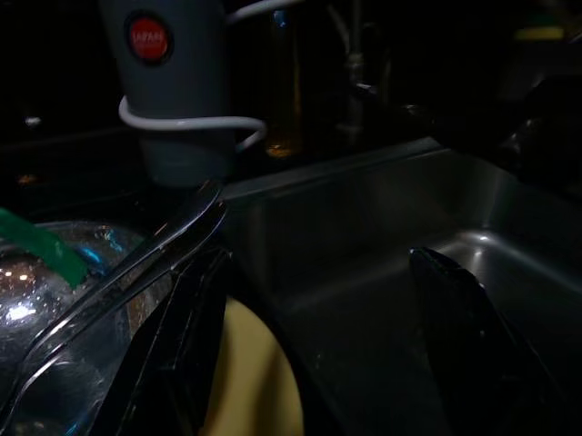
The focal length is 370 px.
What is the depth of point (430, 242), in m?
0.618
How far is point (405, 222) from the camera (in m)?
0.575
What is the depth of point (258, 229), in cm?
43.7
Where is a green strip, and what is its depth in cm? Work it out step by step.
Location: (35, 245)
Edges: (34, 255), (50, 232)
Span in pixels = sqrt((50 - 34)^2 + (255 - 232)^2) = 28 px
Physical span ≈ 1.4 cm
Distance from the camera = focal length * physical span / span in pixels = 370 * 1.4 / 28 = 18.5 cm
